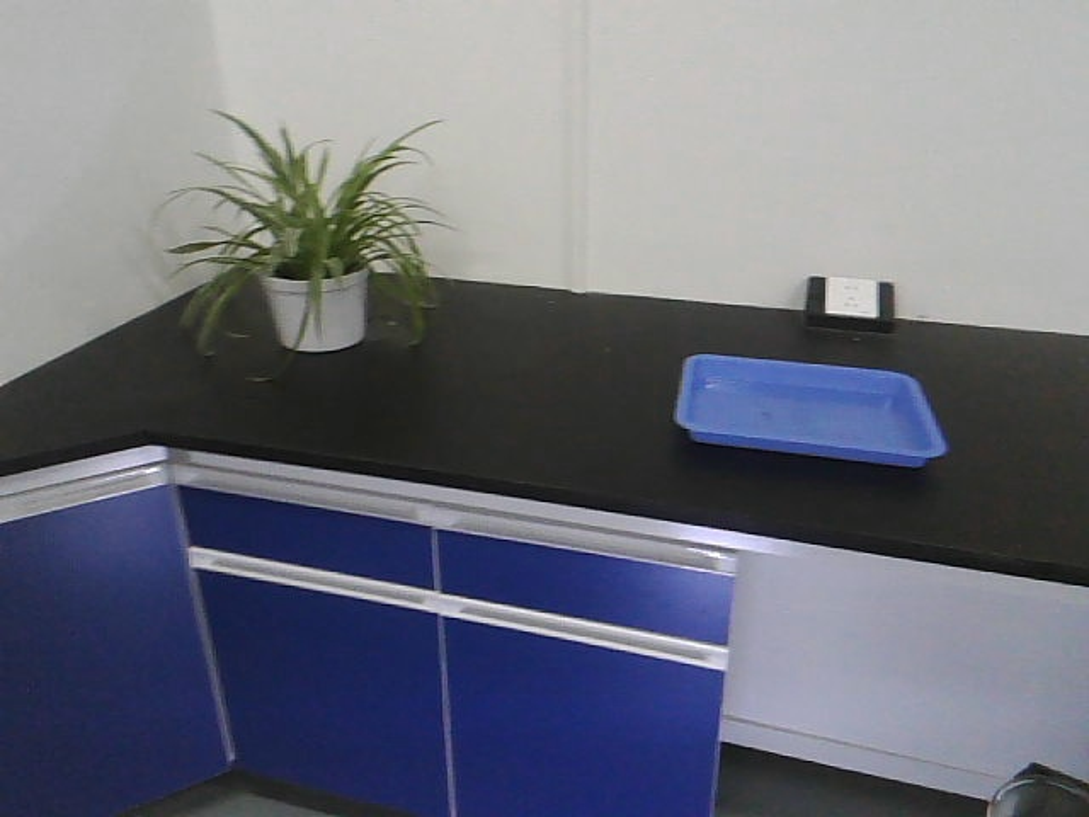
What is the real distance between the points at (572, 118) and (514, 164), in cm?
13.7
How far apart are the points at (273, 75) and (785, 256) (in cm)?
102.8
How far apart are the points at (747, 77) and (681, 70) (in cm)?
11.3
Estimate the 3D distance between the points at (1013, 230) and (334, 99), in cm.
123.8
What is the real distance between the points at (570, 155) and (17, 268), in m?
0.93
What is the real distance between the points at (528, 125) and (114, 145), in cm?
74.7
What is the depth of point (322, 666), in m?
1.21
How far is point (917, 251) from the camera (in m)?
1.48
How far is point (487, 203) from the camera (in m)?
1.61
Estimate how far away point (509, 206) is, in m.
1.60
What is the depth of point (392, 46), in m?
1.53
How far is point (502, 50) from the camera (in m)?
1.48
